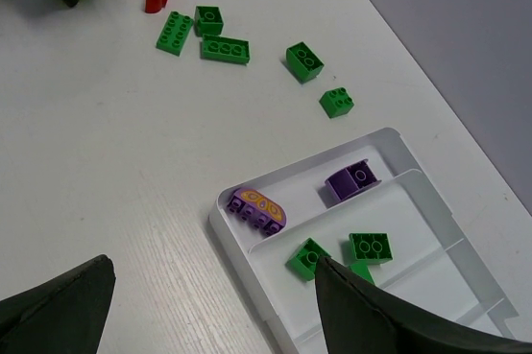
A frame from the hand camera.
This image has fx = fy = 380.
### What is the distance that the fingertips are from the shallow white plastic divided tray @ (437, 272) (inches)?
Approximately 16.0 inches

